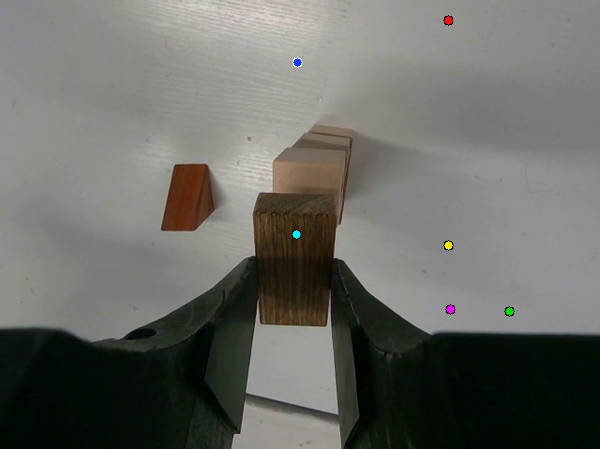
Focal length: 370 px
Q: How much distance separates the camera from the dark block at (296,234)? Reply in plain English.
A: Looks like 13.8 cm.
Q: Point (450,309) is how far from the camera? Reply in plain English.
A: Point (450,309) sits about 32.8 cm away.
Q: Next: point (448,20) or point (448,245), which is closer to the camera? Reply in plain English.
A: Point (448,20) is closer to the camera.
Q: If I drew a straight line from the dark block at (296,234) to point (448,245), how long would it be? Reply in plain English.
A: I get 20.7 cm.
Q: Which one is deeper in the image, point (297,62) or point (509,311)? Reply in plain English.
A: Point (509,311) is the farther one.
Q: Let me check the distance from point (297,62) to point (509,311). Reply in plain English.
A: approx 27.4 cm
